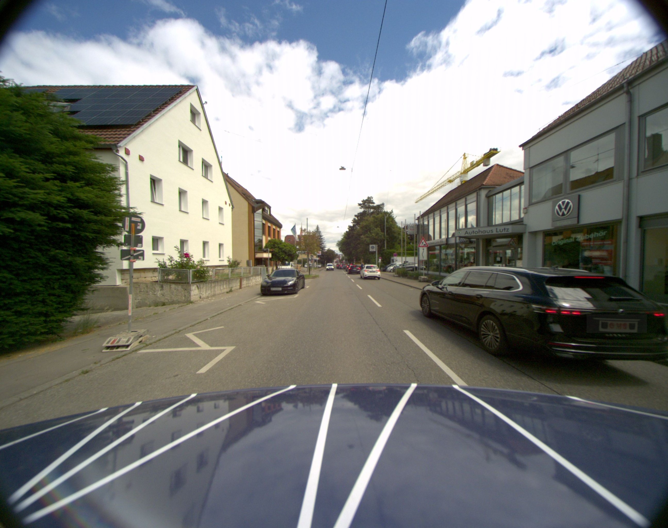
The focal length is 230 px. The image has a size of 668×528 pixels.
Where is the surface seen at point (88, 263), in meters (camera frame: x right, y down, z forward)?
(-5.22, -0.07, 4.96)

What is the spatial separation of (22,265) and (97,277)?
5.32 ft

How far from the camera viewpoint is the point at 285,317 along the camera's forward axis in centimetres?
762

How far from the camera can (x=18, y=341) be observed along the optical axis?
4.11 m

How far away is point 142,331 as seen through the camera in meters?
6.25

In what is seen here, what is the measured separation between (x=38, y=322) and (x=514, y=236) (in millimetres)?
23756

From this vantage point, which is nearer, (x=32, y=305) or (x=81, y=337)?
(x=32, y=305)

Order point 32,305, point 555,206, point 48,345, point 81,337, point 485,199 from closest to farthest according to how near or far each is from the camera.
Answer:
point 32,305 < point 48,345 < point 81,337 < point 555,206 < point 485,199

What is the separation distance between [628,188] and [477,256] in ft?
28.5

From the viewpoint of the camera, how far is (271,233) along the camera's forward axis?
31.9m

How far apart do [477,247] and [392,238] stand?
120 ft

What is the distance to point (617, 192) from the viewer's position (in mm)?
8199

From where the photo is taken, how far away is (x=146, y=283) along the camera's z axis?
10932mm

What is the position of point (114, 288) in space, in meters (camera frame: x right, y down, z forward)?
(-8.94, 0.89, 9.48)

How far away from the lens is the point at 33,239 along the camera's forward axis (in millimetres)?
3862

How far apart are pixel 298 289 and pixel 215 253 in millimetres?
7566

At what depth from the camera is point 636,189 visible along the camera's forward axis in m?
7.68

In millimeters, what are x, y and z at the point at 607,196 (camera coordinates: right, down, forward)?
(9885, -2539, 8536)

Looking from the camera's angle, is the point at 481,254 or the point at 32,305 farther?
the point at 481,254

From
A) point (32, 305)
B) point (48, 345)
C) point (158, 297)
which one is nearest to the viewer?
point (32, 305)

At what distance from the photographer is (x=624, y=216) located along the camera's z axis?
7906 mm

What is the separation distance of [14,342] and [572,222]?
17265mm

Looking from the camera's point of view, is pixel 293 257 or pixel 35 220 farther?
pixel 293 257
